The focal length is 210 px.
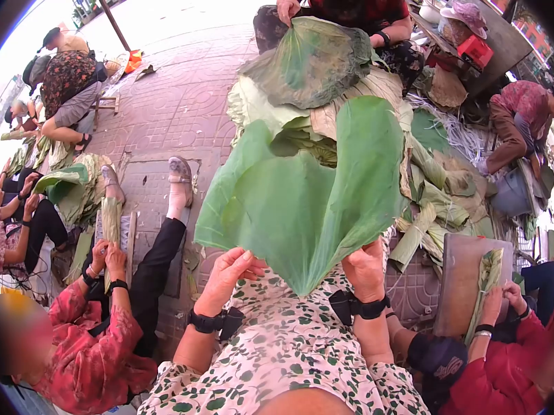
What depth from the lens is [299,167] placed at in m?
0.42

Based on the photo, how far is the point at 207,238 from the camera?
415mm

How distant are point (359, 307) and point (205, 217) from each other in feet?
1.15

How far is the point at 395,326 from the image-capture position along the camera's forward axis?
23.27 inches

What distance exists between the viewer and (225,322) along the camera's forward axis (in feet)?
1.13

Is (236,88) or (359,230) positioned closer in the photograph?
(359,230)

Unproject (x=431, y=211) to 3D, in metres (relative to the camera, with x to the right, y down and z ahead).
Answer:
(0.700, 0.008, 0.787)

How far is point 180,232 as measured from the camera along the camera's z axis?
779 millimetres

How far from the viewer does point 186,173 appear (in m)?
0.80

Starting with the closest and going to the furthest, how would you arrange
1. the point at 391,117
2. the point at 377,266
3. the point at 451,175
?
the point at 391,117
the point at 377,266
the point at 451,175

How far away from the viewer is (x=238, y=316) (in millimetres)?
355

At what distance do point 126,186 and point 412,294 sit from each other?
5.014ft

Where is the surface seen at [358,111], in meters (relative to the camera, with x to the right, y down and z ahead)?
(0.120, -0.145, 0.280)

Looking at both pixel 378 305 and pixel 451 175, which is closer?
pixel 378 305

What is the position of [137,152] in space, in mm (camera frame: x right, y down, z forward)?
(-797, -325, 1009)

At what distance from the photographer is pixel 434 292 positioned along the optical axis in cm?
77.4

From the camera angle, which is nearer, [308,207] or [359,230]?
[359,230]

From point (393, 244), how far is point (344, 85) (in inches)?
25.32

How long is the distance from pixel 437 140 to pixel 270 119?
3.814ft

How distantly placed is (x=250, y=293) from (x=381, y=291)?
0.27m

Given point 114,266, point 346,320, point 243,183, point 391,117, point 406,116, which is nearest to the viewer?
point 391,117

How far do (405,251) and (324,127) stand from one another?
2.010 feet

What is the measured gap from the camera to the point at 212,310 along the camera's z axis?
32.5 cm
